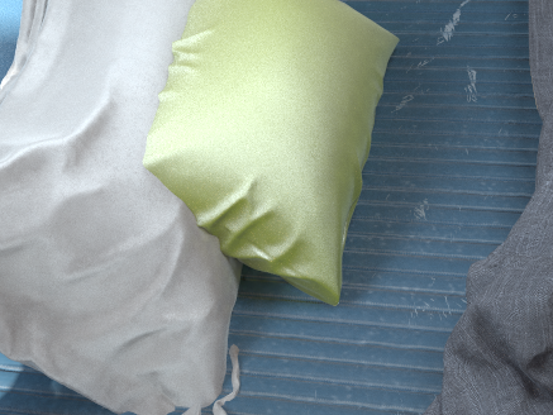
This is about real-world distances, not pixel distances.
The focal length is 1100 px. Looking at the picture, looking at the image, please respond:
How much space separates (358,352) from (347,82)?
339 mm

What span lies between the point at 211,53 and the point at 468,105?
0.39 m

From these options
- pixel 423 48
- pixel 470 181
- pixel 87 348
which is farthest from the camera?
pixel 423 48

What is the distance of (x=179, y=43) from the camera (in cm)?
139

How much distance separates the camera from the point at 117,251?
48.8 inches

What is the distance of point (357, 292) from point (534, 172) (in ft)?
0.95

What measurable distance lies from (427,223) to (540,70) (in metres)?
0.25

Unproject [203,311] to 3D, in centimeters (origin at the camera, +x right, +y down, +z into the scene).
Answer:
(-8, 12, 128)

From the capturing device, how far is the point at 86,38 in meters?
1.38

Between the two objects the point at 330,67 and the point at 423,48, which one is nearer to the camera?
the point at 330,67

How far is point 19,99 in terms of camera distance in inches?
51.8

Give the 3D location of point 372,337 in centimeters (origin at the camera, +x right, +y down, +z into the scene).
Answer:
(11, 15, 131)

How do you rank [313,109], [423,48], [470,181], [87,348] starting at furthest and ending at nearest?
[423,48] → [470,181] → [313,109] → [87,348]

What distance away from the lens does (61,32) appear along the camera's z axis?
1403mm

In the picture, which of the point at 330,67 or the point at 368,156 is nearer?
the point at 330,67

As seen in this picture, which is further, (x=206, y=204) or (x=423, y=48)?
(x=423, y=48)

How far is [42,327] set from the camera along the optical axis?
1.25m

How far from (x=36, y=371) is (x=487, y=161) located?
2.05 feet

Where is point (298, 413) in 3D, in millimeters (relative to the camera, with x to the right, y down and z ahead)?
(23, 221, 1256)

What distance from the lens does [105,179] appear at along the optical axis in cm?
124

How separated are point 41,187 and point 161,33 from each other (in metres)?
0.29

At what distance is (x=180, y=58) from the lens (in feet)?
4.48

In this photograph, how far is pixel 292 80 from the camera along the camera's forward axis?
1354 millimetres
